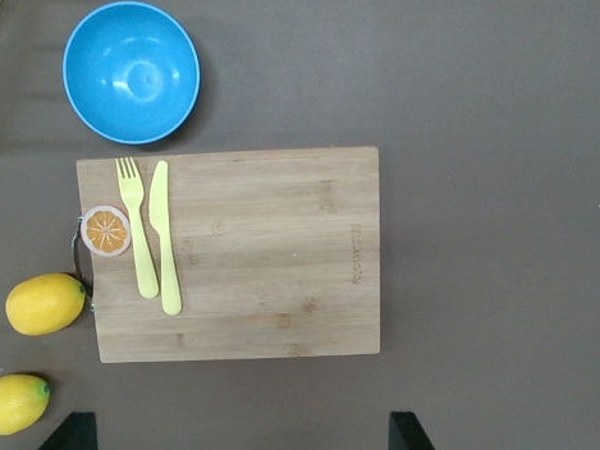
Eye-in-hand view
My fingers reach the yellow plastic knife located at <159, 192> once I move 11.7 cm left, 7.6 cm up and 38.4 cm forward.
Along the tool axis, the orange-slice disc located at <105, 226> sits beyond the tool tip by 39.0 cm.
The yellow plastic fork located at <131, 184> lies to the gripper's left.
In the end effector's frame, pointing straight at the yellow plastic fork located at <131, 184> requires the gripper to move up.
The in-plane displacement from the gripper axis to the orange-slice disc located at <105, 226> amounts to 17.9 cm left and 3.8 cm up.
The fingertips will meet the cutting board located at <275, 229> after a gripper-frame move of 1.0 cm right, 3.5 cm up and 39.1 cm forward.
